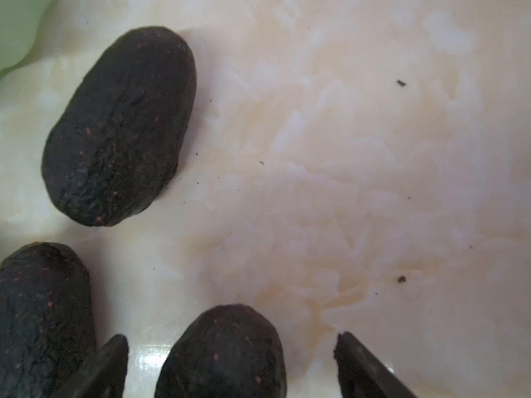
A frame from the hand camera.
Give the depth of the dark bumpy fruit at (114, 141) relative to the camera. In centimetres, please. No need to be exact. about 10 cm
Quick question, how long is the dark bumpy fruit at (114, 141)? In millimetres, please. about 89 mm
